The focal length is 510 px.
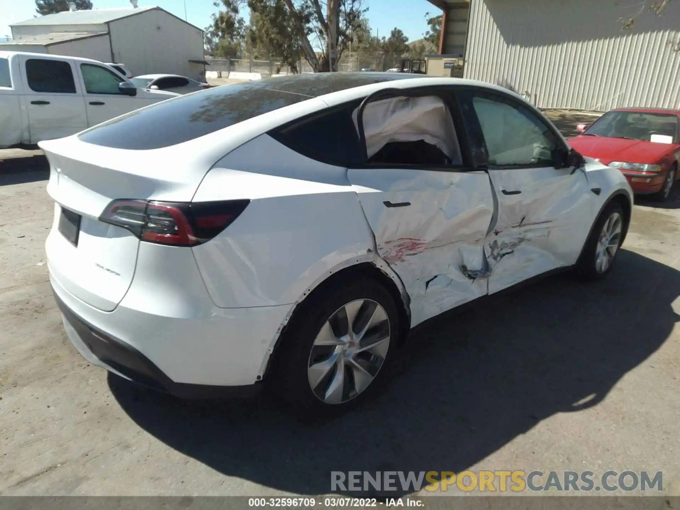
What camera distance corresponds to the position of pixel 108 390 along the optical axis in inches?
115

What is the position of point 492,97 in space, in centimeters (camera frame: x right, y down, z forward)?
(106, -109, 352)

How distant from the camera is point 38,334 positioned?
3477 millimetres

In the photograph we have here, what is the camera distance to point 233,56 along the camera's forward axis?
68.1 metres

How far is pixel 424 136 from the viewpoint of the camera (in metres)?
3.17

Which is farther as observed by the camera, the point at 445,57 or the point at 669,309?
the point at 445,57

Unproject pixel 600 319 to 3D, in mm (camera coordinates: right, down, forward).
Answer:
(2087, 516, 4074)

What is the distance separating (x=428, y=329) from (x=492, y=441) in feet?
3.11

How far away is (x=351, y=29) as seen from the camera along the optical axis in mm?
24906

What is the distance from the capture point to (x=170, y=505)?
218 centimetres

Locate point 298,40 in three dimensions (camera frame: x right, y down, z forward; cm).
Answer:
(-190, -980, 2317)

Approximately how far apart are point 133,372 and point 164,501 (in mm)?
575

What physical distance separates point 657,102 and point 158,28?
33830 mm

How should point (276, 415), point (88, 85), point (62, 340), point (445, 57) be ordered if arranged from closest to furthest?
point (276, 415) → point (62, 340) → point (88, 85) → point (445, 57)

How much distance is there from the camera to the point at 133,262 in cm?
219

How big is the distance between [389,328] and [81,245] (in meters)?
1.64

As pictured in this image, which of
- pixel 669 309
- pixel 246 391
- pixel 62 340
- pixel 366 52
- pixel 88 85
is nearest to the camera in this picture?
pixel 246 391

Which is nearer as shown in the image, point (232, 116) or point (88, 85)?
point (232, 116)

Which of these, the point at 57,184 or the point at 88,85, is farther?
the point at 88,85

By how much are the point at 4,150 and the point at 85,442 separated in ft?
34.9

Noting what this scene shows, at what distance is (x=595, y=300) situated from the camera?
442cm

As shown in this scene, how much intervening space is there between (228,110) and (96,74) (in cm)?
844

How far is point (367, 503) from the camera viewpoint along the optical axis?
7.45 feet
